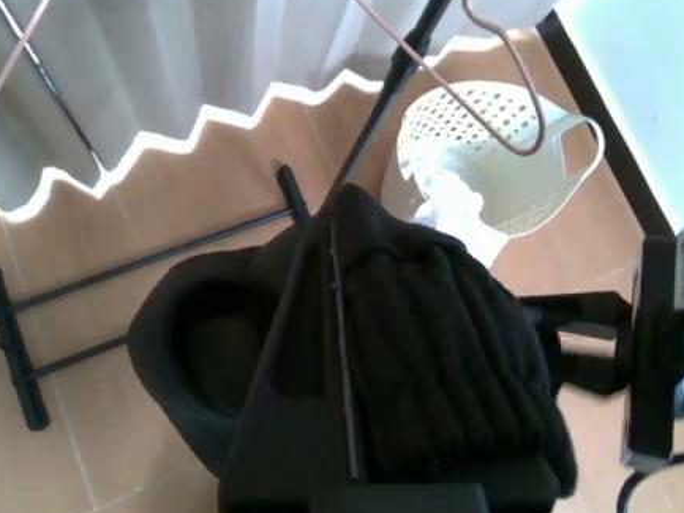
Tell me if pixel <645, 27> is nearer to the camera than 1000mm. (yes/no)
no
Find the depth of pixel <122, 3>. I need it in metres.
about 0.853m
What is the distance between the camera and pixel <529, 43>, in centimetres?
about 167.2cm
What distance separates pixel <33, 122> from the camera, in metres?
about 1.010m
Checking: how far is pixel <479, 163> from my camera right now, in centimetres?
about 147.8cm
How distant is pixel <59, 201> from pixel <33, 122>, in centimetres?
about 29.8cm
